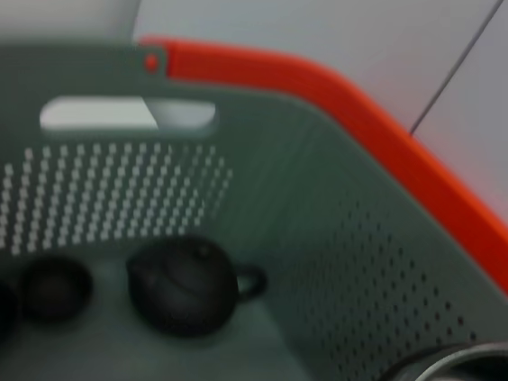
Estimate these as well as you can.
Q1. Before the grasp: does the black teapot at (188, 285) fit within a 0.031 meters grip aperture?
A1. no

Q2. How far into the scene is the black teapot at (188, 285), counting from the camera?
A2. 364 millimeters

